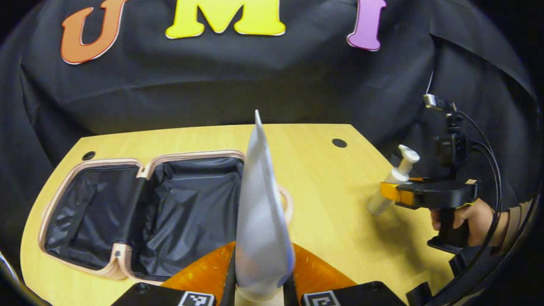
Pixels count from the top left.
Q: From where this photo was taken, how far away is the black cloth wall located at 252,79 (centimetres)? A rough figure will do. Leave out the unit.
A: 55
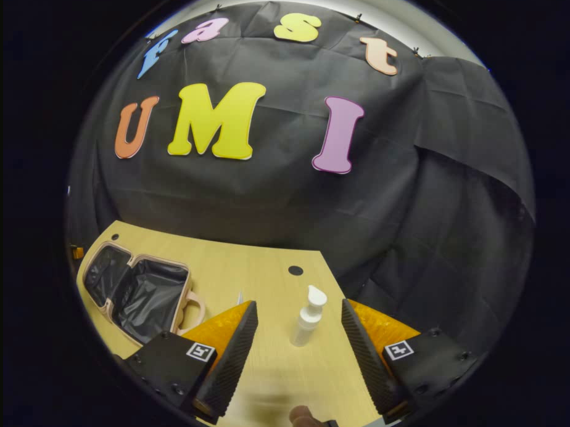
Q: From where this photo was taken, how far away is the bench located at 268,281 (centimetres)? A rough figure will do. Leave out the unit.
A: 61
